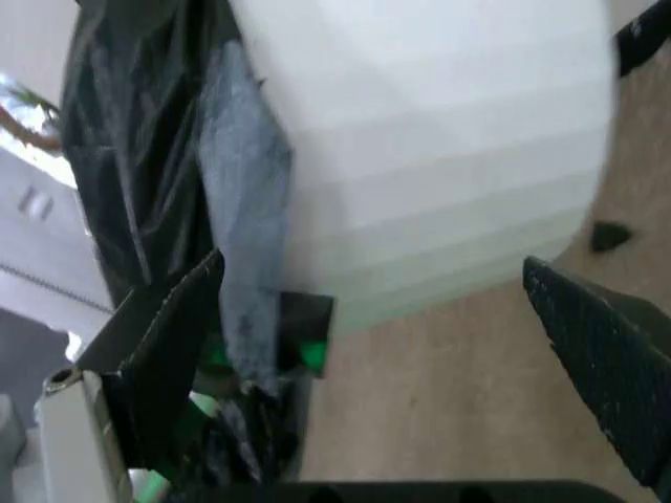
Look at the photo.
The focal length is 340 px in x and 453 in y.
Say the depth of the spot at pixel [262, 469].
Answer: It's roughly 83.1 cm from the lens.
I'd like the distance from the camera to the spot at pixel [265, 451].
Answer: Looks like 84.4 cm.
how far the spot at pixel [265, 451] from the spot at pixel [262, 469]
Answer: 3.3 cm or so.
